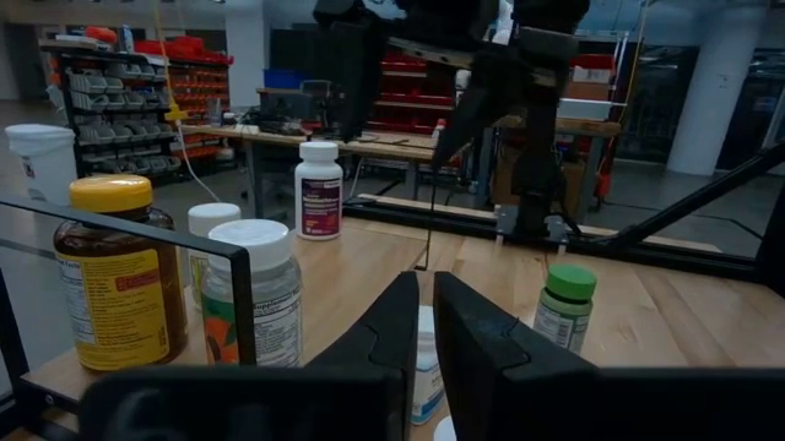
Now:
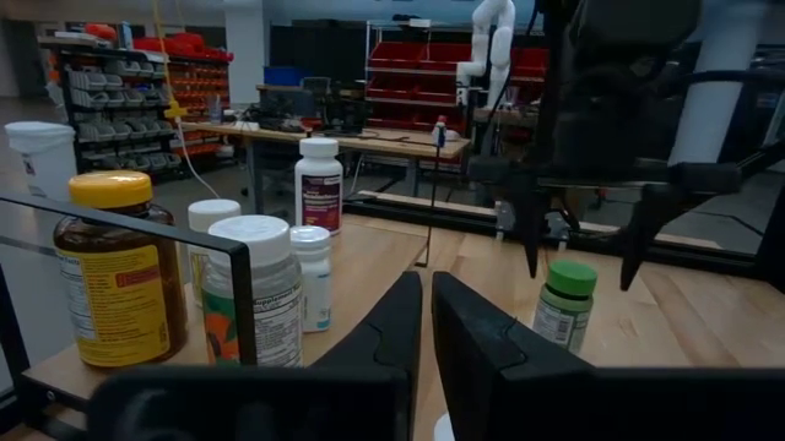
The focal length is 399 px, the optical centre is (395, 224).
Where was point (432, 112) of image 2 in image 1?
[431, 115]
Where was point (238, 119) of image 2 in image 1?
[238, 122]
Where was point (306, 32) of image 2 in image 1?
[306, 35]
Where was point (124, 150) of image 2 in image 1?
[124, 152]
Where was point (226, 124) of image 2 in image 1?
[226, 127]
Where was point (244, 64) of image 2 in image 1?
[244, 67]
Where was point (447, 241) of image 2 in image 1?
[446, 245]
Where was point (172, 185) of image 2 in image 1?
[172, 187]
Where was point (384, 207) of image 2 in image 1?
[384, 211]
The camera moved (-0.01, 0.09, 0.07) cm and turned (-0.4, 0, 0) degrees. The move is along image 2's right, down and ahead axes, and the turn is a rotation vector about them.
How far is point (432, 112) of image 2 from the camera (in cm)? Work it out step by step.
In image 1: (431, 115)
Lens distortion: small
With the camera's turn undone = (431, 115) rotated by (0.4, 0, 0) degrees = (431, 112)
Shift in x = 431 − 432 = -1 px, too small to triangulate
Depth by eye ≈ 372.9 cm
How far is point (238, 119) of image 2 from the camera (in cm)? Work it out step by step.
In image 1: (238, 122)
Lens distortion: small
With the camera's turn undone = (238, 122) rotated by (0.4, 0, 0) degrees = (238, 119)
Shift in x = 238 − 238 = 0 px, too small to triangulate
Depth by eye ≈ 271.3 cm
